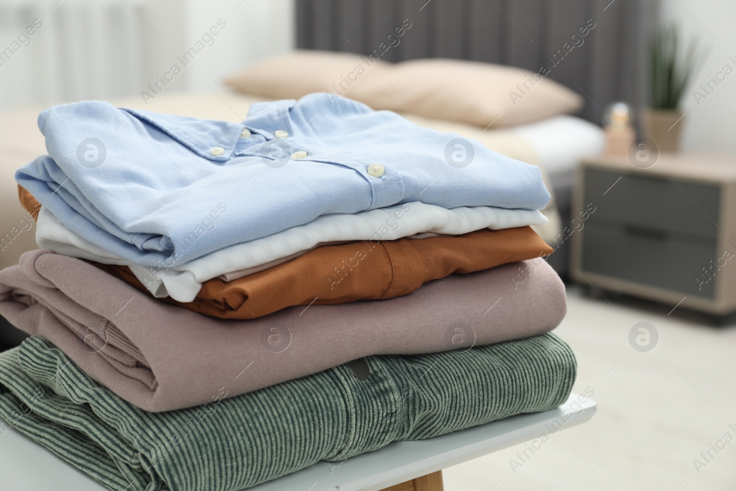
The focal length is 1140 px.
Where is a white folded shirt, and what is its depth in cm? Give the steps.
Pixel: (286, 241)
Edges: (40, 245), (544, 216)
Size in pixels = √((544 - 40)² + (245 - 216)²) = 505 px
Actual size ≈ 32.5 cm
Distance from the camera = focal length × actual size / size in pixels = 1140 × 32.5 / 505 = 73.4 cm
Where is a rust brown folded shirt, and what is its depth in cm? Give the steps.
Pixel: (350, 272)
Edges: (96, 265), (549, 250)
Size in pixels = √((549 - 96)² + (265 - 250)²) = 453 px
Actual size ≈ 29.2 cm
Distance from the camera = focal length × actual size / size in pixels = 1140 × 29.2 / 453 = 73.5 cm
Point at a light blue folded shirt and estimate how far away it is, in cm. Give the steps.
Pixel: (251, 174)
Edges: (15, 178), (534, 167)
Size in pixels = √((534 - 15)² + (178 - 167)²) = 519 px
Actual size ≈ 34.2 cm
Distance from the camera = focal length × actual size / size in pixels = 1140 × 34.2 / 519 = 75.1 cm
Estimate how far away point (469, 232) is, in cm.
77.1
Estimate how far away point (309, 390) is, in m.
0.725
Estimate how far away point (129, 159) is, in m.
0.749
